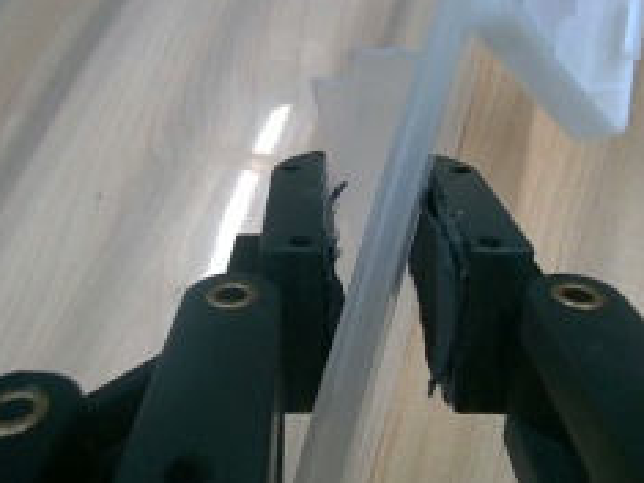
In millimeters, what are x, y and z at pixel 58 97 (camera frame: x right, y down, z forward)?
(-104, -57, 234)

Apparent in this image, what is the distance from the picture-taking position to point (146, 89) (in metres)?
0.230

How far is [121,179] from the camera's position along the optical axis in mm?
212

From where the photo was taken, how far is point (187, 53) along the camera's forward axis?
236 millimetres

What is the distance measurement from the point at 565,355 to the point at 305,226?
41 mm

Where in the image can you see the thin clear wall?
(393, 226)

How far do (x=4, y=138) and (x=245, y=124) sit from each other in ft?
0.313

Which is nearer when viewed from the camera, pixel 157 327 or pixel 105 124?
pixel 157 327

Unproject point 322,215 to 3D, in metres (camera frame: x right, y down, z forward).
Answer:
(0.000, -0.004, 0.092)

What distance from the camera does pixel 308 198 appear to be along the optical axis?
0.098m

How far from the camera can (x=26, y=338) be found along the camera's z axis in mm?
190

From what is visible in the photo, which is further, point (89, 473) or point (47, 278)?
point (47, 278)

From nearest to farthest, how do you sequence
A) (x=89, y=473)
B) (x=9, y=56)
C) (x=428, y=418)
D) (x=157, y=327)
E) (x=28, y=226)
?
(x=89, y=473) → (x=428, y=418) → (x=157, y=327) → (x=28, y=226) → (x=9, y=56)

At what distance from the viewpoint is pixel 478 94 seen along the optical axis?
208 mm

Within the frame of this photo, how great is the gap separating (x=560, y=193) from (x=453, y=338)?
0.401ft

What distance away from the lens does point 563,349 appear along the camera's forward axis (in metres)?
0.065

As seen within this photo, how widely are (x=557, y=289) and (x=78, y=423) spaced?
58 millimetres

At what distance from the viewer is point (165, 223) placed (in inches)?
7.95
